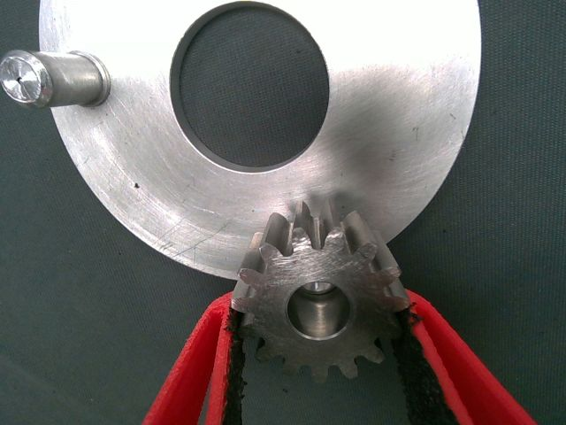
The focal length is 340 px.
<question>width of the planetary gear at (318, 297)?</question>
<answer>37 mm</answer>
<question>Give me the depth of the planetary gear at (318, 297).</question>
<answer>86 mm</answer>
